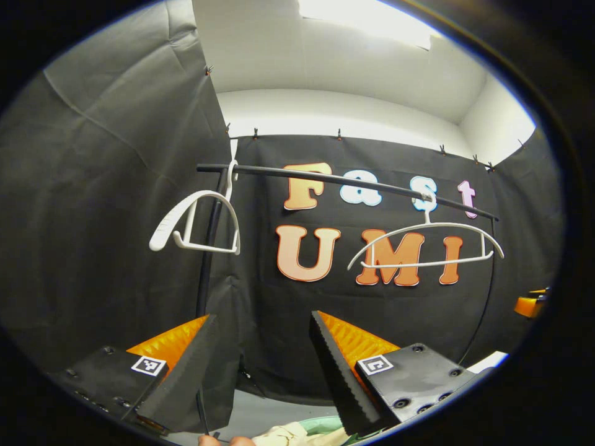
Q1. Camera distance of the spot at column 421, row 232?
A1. Estimated at 89.6 centimeters.

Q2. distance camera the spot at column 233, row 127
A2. The camera is 138.9 centimeters from the spot at column 233, row 127.

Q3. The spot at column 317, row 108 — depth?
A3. 172.5 centimeters or so.

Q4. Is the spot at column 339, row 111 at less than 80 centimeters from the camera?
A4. nope

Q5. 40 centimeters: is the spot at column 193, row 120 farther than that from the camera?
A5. yep

